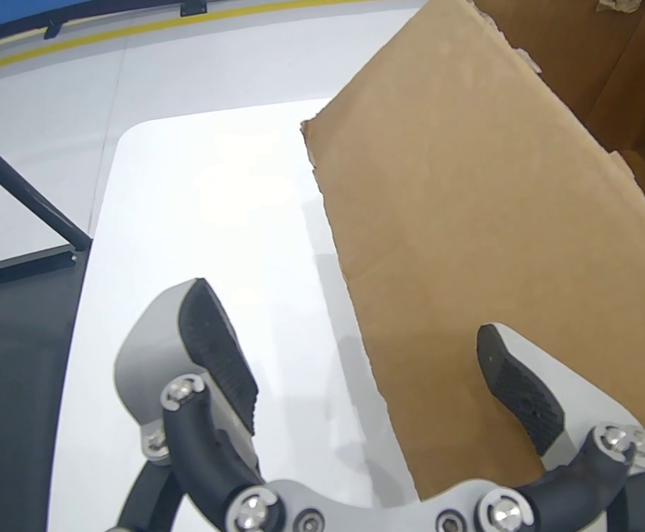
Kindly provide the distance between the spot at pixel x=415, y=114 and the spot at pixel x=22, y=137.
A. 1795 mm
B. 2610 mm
A
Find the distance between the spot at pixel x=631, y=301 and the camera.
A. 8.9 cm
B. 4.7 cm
A
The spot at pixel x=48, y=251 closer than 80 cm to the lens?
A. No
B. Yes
B
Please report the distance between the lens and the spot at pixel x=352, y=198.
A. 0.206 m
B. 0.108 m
A
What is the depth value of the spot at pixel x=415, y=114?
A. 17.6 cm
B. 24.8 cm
A
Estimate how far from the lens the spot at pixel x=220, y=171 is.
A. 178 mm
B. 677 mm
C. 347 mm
C
